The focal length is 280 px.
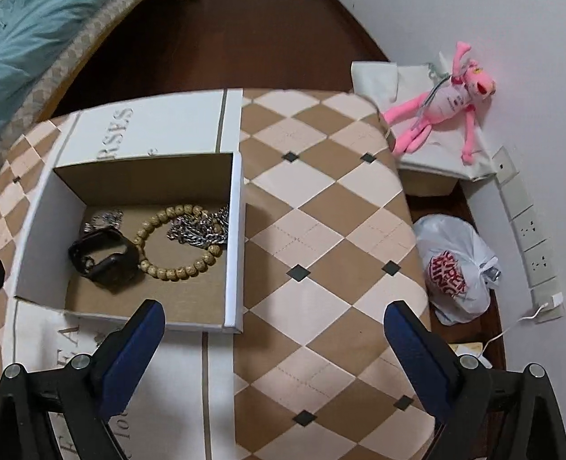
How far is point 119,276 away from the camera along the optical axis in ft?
0.65

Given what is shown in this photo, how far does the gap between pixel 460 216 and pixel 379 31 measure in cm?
94.8

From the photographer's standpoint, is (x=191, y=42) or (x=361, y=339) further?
(x=191, y=42)

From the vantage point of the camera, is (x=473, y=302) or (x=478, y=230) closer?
(x=473, y=302)

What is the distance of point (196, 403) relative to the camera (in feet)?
0.58

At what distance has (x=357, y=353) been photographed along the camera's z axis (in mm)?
202

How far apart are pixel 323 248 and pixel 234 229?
0.325 feet

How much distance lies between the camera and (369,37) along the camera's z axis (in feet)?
3.67

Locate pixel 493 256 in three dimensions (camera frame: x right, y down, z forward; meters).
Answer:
(0.510, 0.065, 0.528)

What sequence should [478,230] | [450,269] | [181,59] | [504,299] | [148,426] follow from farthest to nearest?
[181,59] > [478,230] > [504,299] > [450,269] > [148,426]

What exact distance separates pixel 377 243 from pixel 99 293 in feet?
0.84

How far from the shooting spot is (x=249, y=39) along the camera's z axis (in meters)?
1.16

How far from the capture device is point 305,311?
21.5 cm

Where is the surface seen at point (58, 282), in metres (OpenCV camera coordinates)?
(-0.205, 0.049, 0.190)

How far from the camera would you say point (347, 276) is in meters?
0.23

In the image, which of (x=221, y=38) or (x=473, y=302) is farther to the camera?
(x=221, y=38)

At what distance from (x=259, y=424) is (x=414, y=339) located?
157mm

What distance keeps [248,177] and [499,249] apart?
698mm

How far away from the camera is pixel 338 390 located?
18.9 cm

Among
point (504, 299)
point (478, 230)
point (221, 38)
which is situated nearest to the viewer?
point (504, 299)

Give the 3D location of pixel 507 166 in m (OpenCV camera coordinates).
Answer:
(0.569, -0.155, 0.519)

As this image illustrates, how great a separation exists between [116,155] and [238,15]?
1595mm

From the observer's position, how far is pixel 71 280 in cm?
20.7
